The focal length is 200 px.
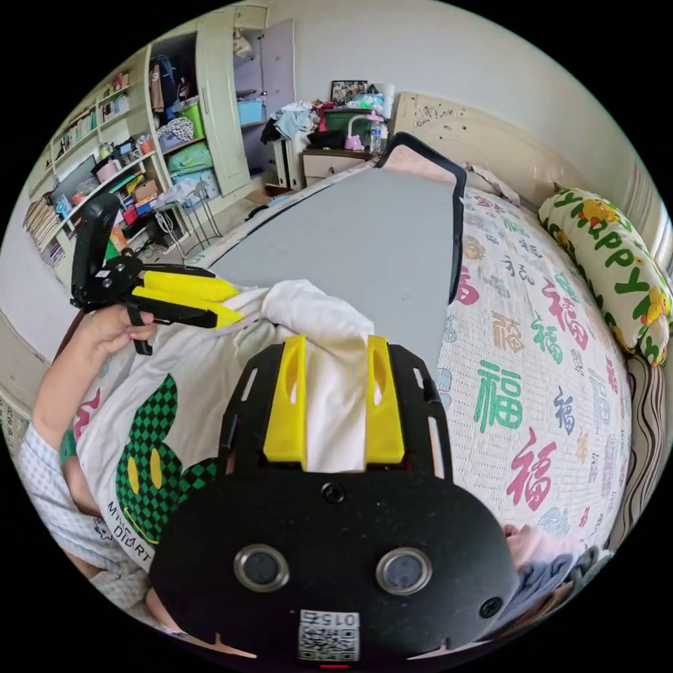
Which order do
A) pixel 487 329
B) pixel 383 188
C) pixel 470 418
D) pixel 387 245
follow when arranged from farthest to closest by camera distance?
pixel 383 188 > pixel 387 245 > pixel 487 329 > pixel 470 418

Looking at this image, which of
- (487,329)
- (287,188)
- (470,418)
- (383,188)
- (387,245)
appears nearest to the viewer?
(470,418)

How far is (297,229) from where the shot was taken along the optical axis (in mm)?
430

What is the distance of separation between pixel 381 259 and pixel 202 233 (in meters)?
1.950

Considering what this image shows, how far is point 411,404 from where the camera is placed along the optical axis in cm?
7.5

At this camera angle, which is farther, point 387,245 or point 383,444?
point 387,245

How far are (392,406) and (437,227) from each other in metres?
0.574

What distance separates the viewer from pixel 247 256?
0.371 metres

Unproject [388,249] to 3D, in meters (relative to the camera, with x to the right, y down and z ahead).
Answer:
(0.110, -0.191, 0.384)

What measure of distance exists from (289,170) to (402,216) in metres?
1.597

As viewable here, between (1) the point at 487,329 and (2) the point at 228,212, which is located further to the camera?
(2) the point at 228,212

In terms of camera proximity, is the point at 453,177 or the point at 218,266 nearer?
the point at 218,266

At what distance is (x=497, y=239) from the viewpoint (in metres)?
0.488

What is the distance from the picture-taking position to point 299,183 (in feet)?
4.703

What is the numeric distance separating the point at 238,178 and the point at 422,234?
2260 millimetres

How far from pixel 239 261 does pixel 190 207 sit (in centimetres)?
199.4

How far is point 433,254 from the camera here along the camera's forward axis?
1.255 feet

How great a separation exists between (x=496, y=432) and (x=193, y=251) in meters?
2.001

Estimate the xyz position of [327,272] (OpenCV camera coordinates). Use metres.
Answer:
(-0.017, -0.119, 0.336)

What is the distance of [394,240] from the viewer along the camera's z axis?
1.330 ft

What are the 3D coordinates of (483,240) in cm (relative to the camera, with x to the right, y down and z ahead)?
(45.3, -30.5, 46.6)

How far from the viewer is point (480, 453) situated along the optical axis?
194mm

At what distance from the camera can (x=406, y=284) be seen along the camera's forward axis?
0.327 metres
